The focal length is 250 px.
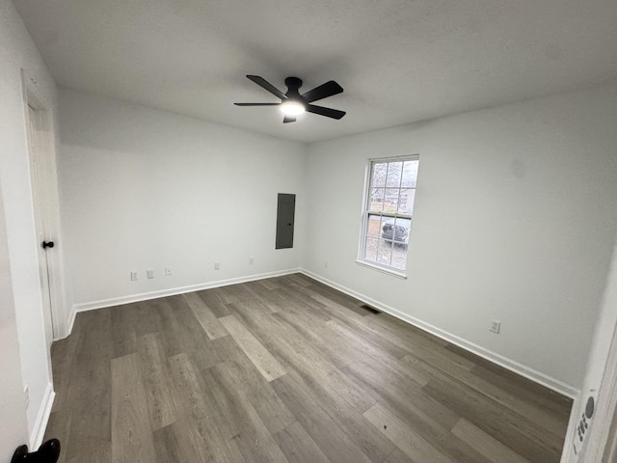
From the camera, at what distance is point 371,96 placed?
2.41 metres

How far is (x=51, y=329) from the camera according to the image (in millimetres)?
2375

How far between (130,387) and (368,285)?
9.47 ft

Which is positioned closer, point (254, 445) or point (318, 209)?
point (254, 445)

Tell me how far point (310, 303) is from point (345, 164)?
219 cm

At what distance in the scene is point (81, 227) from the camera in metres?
2.86

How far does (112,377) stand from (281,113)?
120 inches

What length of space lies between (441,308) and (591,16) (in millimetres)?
2546

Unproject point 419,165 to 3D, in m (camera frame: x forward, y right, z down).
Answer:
(3.04, 1.35, -0.80)

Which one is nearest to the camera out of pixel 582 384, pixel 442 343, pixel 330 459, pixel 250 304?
pixel 330 459

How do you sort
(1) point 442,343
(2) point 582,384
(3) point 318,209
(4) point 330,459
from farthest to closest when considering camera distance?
1. (3) point 318,209
2. (1) point 442,343
3. (2) point 582,384
4. (4) point 330,459

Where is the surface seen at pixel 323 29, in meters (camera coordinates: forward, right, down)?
(1.52, 0.09, -1.22)

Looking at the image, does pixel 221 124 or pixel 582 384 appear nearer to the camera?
pixel 582 384

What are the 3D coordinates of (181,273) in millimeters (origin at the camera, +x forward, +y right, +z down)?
(3641, -1839, 608)

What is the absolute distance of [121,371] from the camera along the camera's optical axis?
2061mm

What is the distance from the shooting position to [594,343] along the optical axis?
61.1 inches

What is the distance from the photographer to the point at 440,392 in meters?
2.06

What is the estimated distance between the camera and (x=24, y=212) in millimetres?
1481

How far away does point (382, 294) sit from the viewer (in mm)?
3510

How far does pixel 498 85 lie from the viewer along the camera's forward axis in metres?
2.02

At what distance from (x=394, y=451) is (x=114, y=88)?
3.91m

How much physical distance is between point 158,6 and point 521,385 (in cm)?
385
